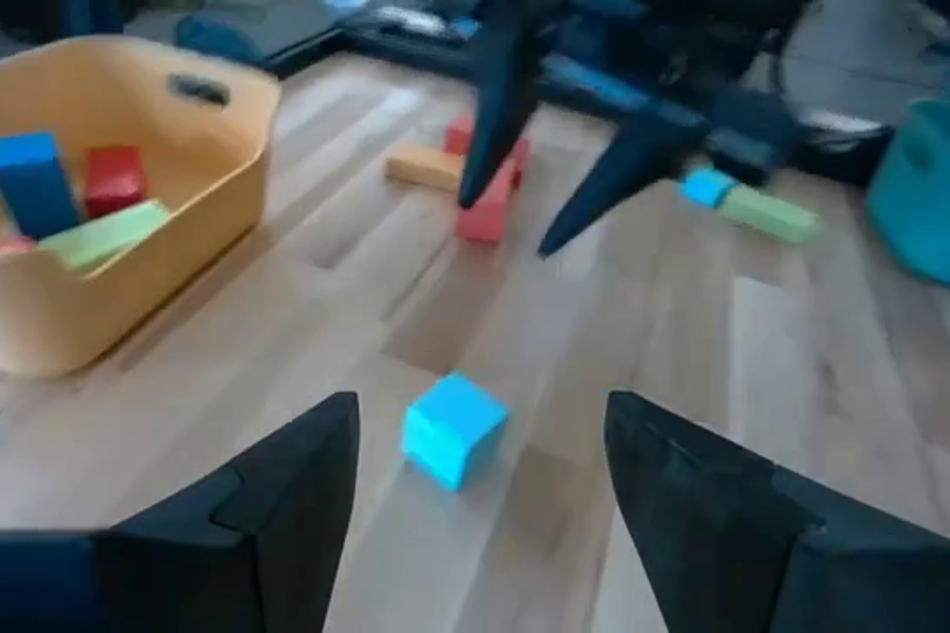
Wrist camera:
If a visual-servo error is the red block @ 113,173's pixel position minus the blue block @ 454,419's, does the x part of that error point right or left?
left
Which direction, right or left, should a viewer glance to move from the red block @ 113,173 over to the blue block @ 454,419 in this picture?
right
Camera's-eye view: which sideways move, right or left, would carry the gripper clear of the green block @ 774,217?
left
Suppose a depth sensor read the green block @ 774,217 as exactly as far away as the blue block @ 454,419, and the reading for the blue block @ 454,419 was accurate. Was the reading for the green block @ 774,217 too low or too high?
too low
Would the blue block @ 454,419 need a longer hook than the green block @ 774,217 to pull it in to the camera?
no
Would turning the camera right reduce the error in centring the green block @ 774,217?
yes
